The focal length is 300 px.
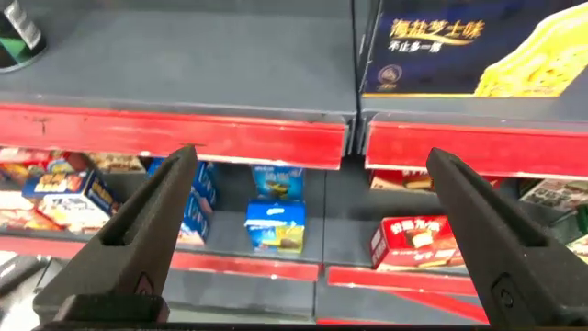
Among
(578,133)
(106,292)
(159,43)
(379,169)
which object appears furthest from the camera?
(379,169)

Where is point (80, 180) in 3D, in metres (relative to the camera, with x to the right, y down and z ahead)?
(-0.368, 0.027, 0.517)

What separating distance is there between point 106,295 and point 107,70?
285 millimetres

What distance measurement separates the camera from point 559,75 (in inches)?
8.91

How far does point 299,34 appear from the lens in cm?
31.8

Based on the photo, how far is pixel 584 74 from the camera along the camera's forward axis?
260 mm

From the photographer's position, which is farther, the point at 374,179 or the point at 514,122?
the point at 374,179

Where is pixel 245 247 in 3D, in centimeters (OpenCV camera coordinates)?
(-9.5, 16.7, 60.8)

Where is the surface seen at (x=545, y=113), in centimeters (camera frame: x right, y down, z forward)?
(20.2, -4.1, 23.8)

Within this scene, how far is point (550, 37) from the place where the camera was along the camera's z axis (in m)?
0.201

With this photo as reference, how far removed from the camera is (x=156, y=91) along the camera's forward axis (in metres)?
0.266

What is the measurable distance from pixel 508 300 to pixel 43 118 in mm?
338

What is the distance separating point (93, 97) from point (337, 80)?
0.219 meters

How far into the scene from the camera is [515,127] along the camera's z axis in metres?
0.242

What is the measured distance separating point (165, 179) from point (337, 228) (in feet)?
1.849

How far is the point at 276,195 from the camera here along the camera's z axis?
623 millimetres

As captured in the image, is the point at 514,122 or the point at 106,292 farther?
the point at 514,122

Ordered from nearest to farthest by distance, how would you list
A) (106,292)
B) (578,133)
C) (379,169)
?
1. (106,292)
2. (578,133)
3. (379,169)

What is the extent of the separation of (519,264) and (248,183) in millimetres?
633

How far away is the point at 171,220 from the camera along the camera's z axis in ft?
0.322

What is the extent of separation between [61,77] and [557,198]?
2.562 ft

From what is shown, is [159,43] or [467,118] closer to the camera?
[467,118]

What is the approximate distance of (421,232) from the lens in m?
0.502
